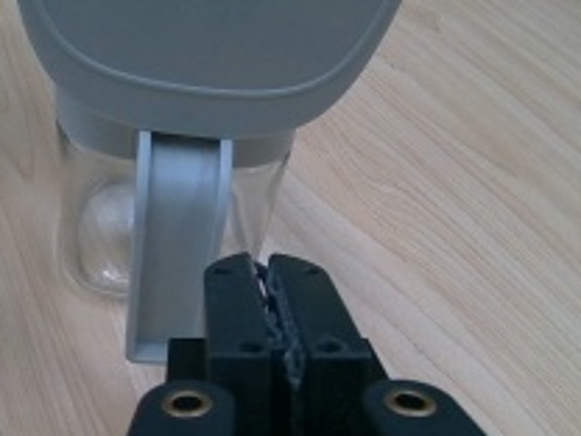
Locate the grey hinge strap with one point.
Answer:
[180,241]

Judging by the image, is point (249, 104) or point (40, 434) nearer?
point (249, 104)

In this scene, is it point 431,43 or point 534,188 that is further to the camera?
point 431,43

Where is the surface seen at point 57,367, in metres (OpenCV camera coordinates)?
(-0.078, 0.050, 0.193)

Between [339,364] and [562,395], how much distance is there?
19.3 centimetres

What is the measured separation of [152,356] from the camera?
17.3 cm

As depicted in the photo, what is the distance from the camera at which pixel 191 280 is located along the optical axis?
0.16 meters

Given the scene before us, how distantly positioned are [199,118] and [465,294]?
6.52 inches

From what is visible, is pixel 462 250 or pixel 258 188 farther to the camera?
pixel 462 250

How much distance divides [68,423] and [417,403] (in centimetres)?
14.5

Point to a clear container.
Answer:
(107, 213)

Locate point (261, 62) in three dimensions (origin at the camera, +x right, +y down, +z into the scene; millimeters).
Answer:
(-7, -33, 133)

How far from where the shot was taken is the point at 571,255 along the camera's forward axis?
11.74 inches

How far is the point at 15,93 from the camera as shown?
0.942 ft

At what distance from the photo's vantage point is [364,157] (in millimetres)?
315

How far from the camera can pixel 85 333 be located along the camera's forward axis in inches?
8.06

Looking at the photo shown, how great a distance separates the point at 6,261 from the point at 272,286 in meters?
0.15

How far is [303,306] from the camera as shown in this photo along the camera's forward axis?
0.09 metres

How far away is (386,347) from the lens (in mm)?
234
